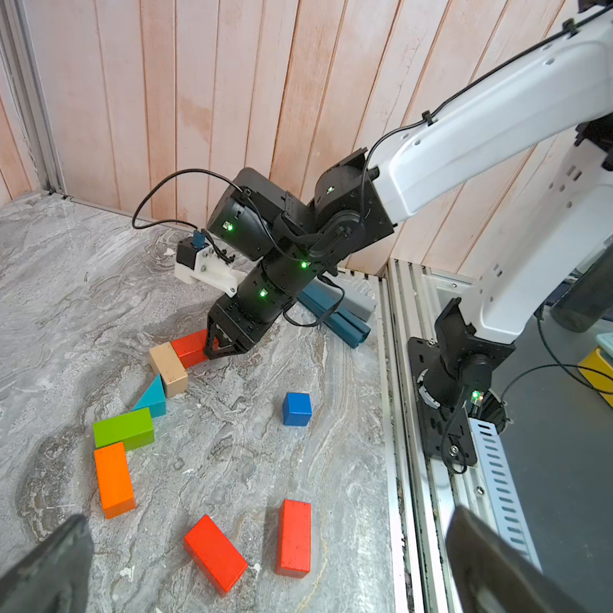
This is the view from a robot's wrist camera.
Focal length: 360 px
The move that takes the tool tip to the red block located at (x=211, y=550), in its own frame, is 2 inches left, 9 inches down and 6 inches forward.
